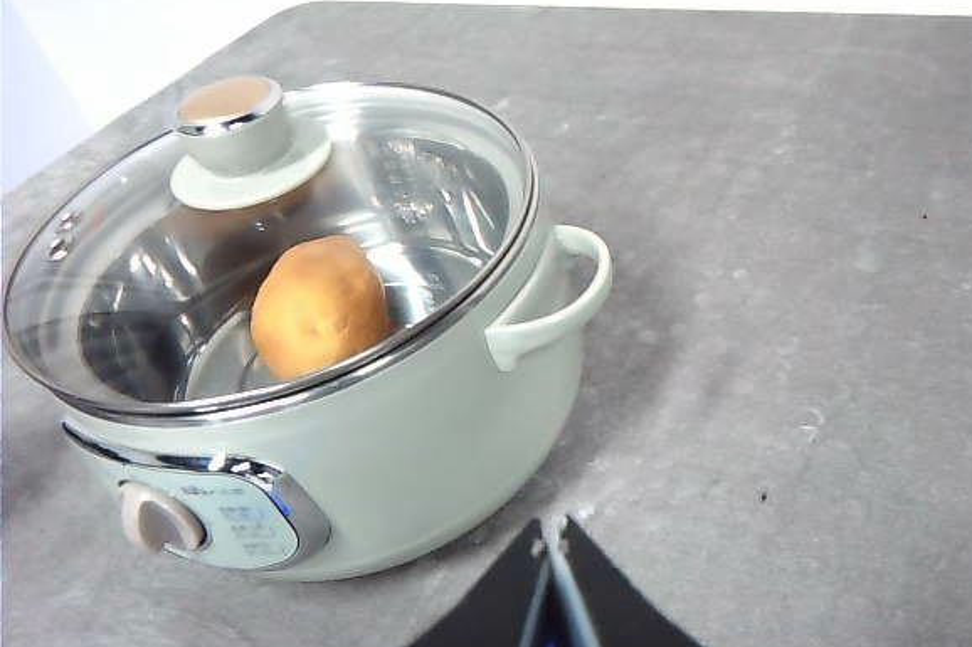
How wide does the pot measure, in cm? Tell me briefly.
The pot is roughly 22.7 centimeters across.
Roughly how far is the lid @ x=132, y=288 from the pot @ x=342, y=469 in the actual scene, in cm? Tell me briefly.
Taking depth into account, the lid @ x=132, y=288 and the pot @ x=342, y=469 are 18.2 centimeters apart.
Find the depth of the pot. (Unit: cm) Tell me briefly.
The pot sits 29.9 centimeters from the camera.
